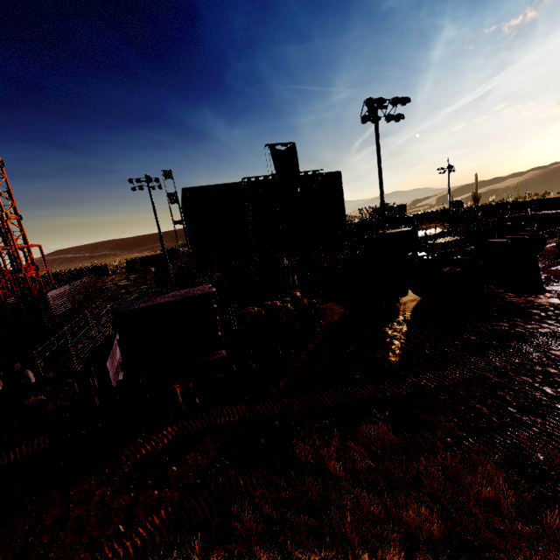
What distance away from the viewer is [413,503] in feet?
17.4

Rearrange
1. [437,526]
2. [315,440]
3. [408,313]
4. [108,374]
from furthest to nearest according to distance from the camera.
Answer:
[408,313]
[108,374]
[315,440]
[437,526]

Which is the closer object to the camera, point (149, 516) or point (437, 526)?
point (437, 526)

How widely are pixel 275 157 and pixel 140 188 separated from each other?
19.5 meters

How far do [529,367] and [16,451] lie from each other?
1602 centimetres

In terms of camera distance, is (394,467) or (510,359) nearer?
(394,467)

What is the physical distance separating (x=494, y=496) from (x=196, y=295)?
10.9m

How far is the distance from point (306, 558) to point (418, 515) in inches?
82.6

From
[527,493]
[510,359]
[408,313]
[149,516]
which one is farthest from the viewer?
[408,313]

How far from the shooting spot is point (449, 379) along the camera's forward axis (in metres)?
8.66

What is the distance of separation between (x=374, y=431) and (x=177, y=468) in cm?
499

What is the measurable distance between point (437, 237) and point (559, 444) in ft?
150

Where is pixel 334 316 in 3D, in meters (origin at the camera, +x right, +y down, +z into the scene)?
(3.02, 2.00, 15.44)

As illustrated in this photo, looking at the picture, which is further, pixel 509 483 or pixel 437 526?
pixel 509 483

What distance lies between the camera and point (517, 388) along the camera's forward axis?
25.8ft

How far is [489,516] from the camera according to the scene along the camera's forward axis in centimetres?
484

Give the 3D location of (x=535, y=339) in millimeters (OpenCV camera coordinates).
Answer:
(9212, 2157, 10078)

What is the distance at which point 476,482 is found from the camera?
534 cm

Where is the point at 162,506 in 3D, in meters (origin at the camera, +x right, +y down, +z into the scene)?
(-2.54, 4.88, 6.04)

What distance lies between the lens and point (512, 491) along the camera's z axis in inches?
192

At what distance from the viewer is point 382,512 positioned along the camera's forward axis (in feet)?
16.7

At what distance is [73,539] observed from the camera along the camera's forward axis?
5.64 m

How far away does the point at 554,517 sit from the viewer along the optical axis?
4504mm
